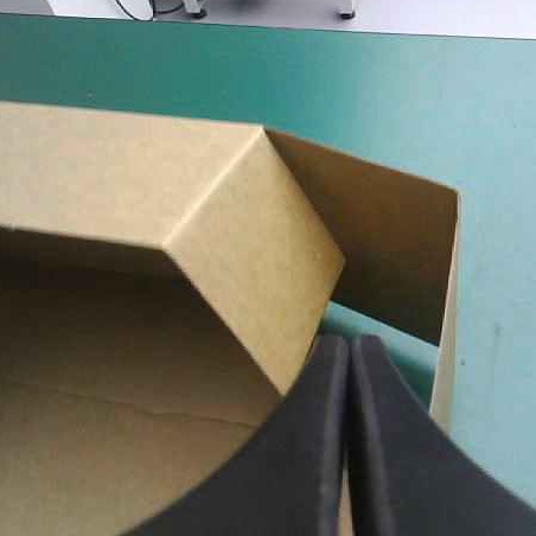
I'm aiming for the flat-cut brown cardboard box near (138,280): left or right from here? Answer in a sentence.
To bring the tool in line with the flat-cut brown cardboard box near (138,280), nudge it left.
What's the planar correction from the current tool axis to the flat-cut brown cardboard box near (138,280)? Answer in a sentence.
The sideways and vertical offset from the gripper's axis to the flat-cut brown cardboard box near (138,280) is 16.4 cm left and 13.5 cm down.
